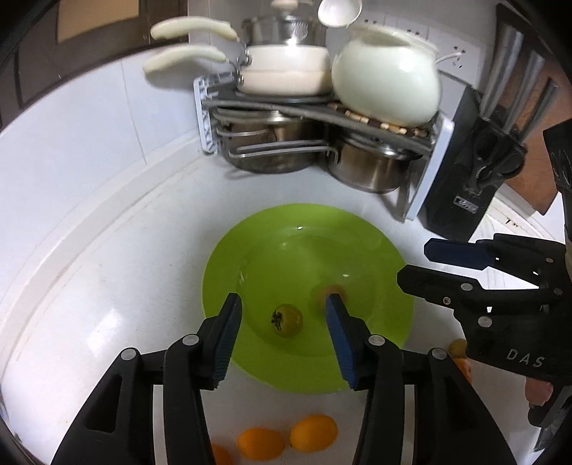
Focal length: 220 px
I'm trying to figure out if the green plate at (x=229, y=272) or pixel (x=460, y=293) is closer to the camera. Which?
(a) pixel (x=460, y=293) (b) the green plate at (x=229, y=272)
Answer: a
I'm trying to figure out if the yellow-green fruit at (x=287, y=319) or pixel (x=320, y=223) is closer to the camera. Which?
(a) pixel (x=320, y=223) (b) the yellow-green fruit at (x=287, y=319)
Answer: b
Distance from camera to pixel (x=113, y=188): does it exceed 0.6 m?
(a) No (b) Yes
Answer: a
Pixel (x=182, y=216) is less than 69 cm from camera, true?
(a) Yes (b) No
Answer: a
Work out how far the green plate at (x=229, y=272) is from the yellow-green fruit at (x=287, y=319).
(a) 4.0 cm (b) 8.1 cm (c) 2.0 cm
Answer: b
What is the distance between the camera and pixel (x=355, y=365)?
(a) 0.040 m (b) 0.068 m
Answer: b
